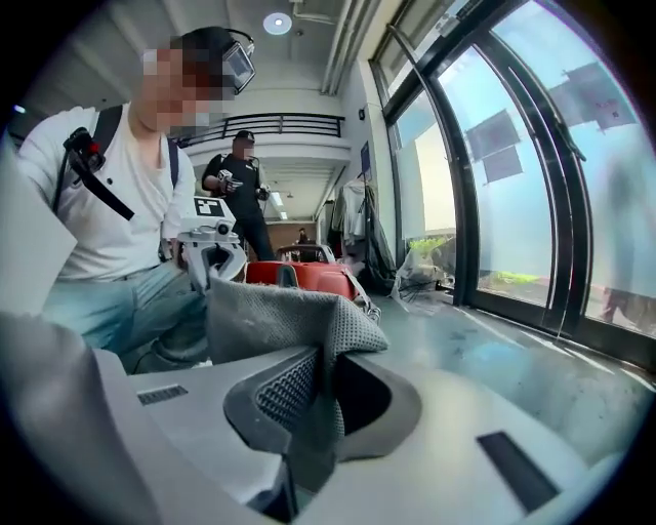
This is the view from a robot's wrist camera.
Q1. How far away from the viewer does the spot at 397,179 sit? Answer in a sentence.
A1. I'd say 1.79 metres.

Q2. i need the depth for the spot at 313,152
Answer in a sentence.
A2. The spot at 313,152 sits about 2.60 metres away.

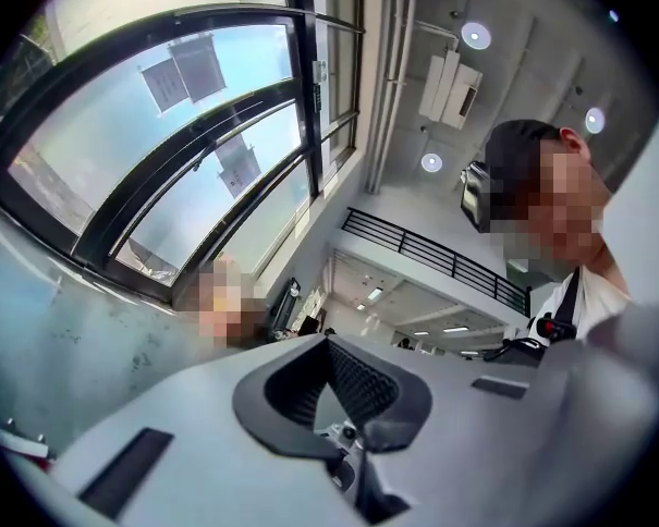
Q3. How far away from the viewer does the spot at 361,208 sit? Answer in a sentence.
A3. I'd say 4.11 metres.

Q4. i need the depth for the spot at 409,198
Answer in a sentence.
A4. The spot at 409,198 sits about 4.16 metres away.

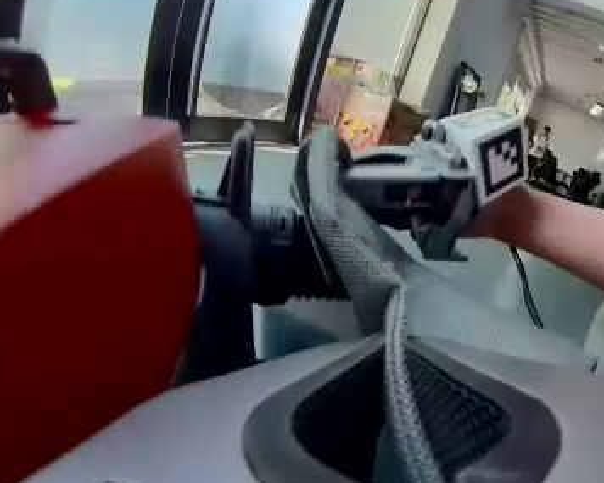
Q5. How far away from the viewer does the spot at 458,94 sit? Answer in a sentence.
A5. I'd say 1.76 metres.

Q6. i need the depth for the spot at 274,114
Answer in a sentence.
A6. The spot at 274,114 sits about 1.49 metres away.

